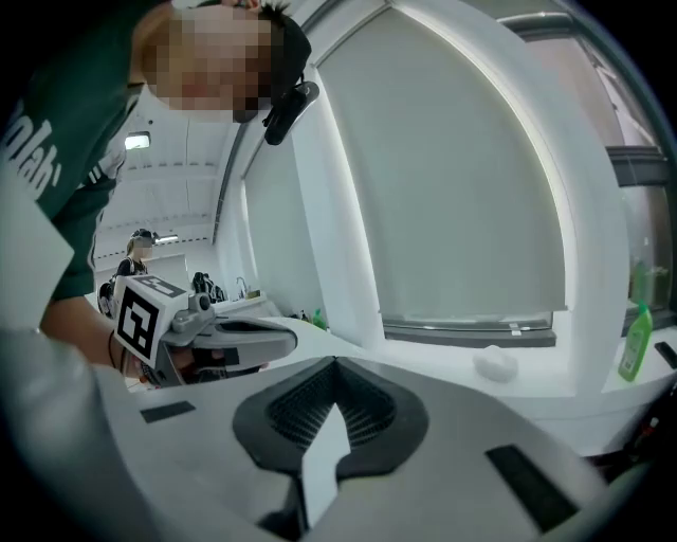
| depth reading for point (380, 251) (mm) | 761 |
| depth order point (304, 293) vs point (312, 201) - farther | point (304, 293) |
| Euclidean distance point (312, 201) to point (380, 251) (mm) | 444 |
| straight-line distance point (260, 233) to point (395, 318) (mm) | 1722 |
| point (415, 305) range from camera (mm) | 683 |
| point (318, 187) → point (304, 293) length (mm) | 838 |
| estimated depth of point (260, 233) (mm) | 1764 |
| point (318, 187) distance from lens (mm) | 763 |
